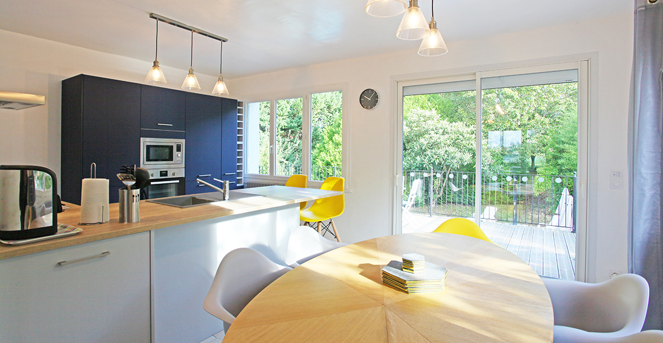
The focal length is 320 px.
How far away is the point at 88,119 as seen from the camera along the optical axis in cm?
343

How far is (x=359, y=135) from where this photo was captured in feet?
13.7

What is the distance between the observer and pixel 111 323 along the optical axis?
1617 mm

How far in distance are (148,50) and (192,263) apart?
312cm

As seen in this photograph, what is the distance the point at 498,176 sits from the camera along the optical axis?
3414mm

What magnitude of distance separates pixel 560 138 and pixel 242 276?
3225mm

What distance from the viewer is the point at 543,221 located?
10.6 feet

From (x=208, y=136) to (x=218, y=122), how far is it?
309 mm

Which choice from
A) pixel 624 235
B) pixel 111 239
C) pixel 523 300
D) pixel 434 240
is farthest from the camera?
pixel 624 235

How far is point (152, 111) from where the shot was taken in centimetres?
405

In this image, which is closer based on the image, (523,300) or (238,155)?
(523,300)

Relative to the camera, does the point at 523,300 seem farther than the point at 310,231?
No

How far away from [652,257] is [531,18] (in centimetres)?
215

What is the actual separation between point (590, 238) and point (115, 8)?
4744 millimetres

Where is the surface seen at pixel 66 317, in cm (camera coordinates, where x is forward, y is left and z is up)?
(146, 122, -67)

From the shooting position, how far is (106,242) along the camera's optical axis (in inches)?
61.9

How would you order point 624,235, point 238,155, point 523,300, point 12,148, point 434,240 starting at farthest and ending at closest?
point 238,155, point 12,148, point 624,235, point 434,240, point 523,300

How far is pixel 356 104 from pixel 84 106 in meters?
3.08

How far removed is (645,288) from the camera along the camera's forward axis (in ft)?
4.04

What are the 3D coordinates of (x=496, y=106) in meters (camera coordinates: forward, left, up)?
(3.40, -1.76, 0.70)

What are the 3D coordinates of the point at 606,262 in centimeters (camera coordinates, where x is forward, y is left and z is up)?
(290, -251, -83)

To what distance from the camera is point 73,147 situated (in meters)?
3.52

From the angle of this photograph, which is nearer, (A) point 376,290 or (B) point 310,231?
(A) point 376,290
